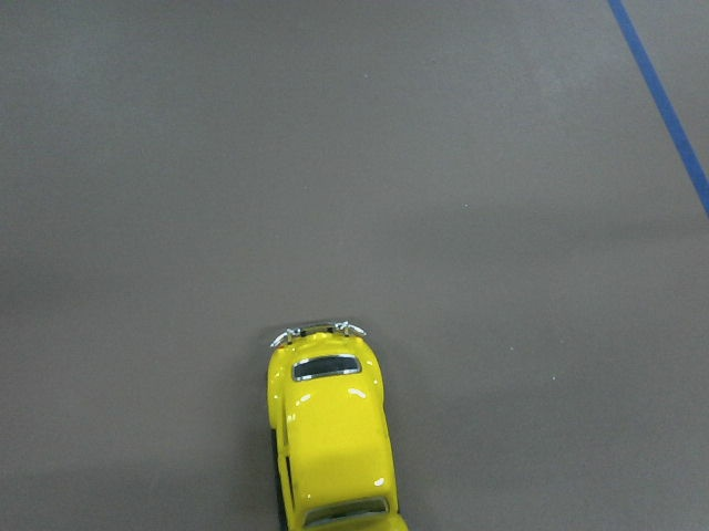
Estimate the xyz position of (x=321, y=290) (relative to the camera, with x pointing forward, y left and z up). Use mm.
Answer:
(229, 15, -12)

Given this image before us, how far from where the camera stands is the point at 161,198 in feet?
0.788

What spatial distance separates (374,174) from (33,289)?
0.532 feet

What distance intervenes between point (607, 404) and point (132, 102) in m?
0.269

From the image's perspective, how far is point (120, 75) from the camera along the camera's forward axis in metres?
0.266

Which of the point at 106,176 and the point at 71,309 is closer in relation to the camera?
the point at 71,309

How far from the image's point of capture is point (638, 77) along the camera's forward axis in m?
0.302

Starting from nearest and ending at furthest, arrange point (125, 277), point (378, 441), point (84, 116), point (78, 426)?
point (378, 441), point (78, 426), point (125, 277), point (84, 116)

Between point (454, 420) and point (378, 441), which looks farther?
point (454, 420)

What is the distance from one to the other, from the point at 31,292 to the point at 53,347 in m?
0.028

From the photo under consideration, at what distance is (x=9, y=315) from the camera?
21.2 cm

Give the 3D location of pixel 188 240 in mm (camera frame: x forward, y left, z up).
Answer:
(233, 75, 11)

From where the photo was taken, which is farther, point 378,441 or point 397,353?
point 397,353

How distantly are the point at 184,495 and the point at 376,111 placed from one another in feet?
0.659

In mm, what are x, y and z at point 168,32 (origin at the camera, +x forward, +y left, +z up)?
(280, 102, 127)

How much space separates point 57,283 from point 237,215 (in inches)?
3.24

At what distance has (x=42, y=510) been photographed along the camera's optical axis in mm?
185

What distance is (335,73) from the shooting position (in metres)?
0.278

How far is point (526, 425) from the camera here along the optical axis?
0.709 feet

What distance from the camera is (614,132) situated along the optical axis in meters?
0.284

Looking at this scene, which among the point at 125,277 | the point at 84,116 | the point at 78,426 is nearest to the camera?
the point at 78,426

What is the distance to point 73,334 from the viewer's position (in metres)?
0.211

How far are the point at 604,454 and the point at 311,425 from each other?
12.9 cm
